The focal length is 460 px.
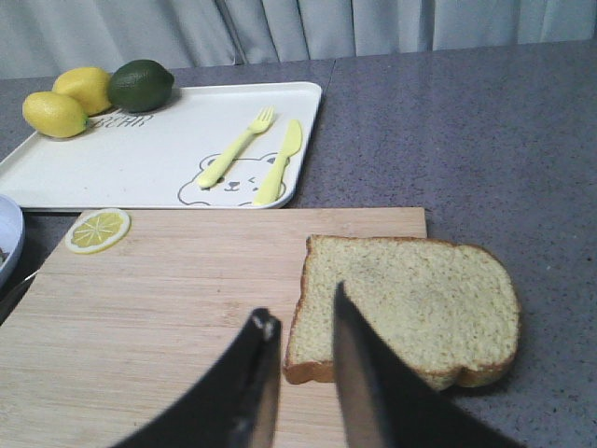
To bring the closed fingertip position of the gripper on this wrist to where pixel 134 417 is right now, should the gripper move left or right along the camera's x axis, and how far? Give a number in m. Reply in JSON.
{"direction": "left", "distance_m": 0.102}

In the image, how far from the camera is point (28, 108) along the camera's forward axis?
58.2 centimetres

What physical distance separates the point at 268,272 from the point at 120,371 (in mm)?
124

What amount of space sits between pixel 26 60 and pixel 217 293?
67.5 cm

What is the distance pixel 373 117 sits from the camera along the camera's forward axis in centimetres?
55.5

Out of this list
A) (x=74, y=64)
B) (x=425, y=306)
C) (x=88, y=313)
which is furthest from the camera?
(x=74, y=64)

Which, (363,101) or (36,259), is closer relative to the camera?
(36,259)

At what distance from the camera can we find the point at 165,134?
0.580 metres

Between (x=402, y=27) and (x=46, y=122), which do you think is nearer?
(x=46, y=122)

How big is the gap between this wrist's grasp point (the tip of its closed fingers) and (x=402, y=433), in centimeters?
5.5

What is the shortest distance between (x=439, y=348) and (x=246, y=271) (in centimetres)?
15.8

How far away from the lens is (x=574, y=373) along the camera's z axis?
28.5 cm

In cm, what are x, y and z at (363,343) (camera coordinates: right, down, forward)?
(1.3, 2.5, 9.0)

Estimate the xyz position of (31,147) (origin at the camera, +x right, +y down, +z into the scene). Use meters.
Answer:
(-0.339, -0.085, 0.595)

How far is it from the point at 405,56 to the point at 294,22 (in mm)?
170

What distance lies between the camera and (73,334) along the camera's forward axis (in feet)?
1.114

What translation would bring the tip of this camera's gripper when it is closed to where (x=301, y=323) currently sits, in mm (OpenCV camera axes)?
(1, 41, 187)

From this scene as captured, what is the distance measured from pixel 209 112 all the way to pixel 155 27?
0.219 metres

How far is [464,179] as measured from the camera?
442 mm

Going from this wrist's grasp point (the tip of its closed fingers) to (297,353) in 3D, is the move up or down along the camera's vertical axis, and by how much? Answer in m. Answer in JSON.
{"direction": "down", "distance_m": 0.055}

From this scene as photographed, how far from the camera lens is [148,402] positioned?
29.1 cm

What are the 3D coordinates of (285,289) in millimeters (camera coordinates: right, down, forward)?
(-7, 58, 348)

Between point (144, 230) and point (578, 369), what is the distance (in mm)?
350

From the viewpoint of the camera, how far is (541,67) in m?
0.593

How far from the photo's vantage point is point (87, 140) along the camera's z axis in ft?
1.951

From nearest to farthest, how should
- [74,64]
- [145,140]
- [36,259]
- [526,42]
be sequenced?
[36,259]
[145,140]
[526,42]
[74,64]

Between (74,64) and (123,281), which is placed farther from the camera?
(74,64)
